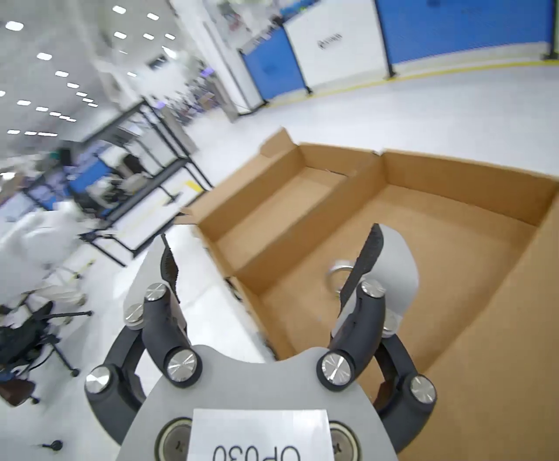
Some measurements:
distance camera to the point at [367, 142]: 183.0 cm
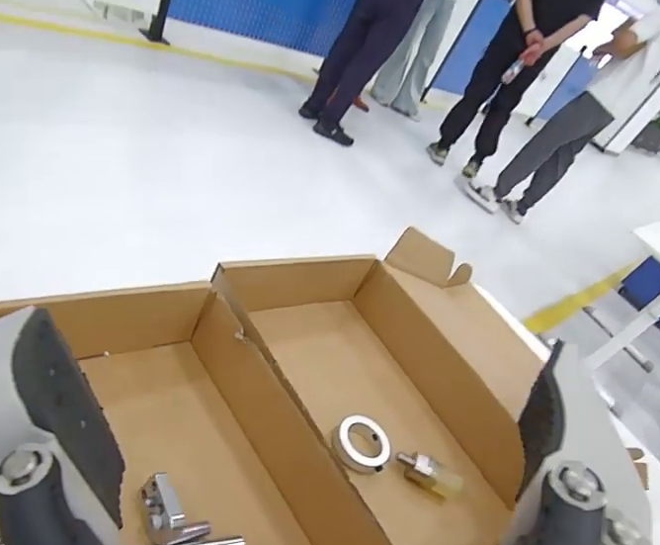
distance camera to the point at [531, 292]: 252.5 cm
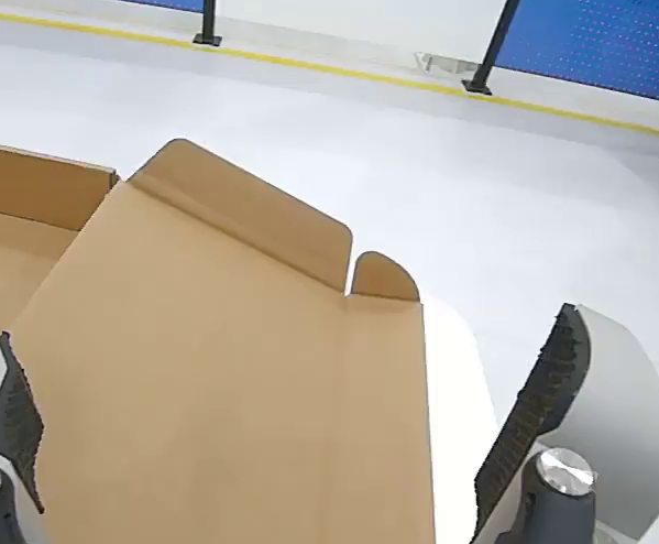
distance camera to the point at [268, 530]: 27.0 cm
